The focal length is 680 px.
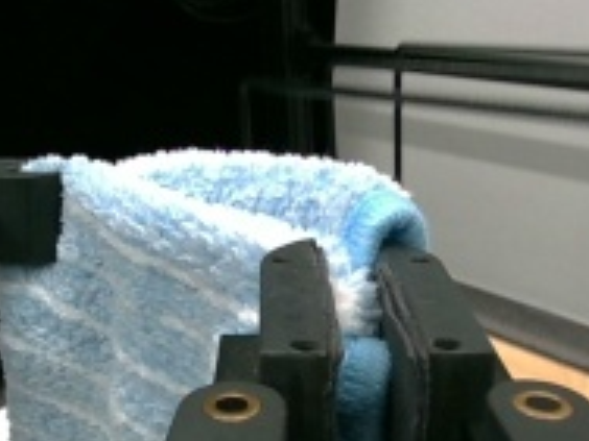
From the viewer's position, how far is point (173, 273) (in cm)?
14.7

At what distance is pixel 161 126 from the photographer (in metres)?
1.56

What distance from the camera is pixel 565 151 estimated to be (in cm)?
144.9

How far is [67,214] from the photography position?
175 millimetres

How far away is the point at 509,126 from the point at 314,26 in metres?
0.48

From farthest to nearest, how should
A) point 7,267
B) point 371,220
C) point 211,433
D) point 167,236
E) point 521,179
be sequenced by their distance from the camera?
point 521,179, point 7,267, point 167,236, point 371,220, point 211,433

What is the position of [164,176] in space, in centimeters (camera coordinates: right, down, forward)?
(-3.2, -1.1, 16.9)

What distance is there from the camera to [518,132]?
4.951ft

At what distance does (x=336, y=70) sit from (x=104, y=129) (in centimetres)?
61.6

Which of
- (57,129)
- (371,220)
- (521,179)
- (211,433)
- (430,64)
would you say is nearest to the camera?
(211,433)

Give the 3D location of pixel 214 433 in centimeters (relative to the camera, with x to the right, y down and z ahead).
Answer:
(-0.8, 2.0, 6.3)

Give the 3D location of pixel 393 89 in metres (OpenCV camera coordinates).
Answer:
(0.241, -0.321, 1.690)

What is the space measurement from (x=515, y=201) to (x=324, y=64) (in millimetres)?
534

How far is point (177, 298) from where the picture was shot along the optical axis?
0.15 m

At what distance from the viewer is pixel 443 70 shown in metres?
1.24

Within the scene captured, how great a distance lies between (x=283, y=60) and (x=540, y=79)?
589 mm

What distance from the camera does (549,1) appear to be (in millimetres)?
1364

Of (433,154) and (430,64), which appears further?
(433,154)

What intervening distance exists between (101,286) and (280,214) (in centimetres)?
5.8

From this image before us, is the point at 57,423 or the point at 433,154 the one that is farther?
the point at 433,154

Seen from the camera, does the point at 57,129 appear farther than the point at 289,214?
Yes

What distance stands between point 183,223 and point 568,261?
1.52 m

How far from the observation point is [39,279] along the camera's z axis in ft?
0.58
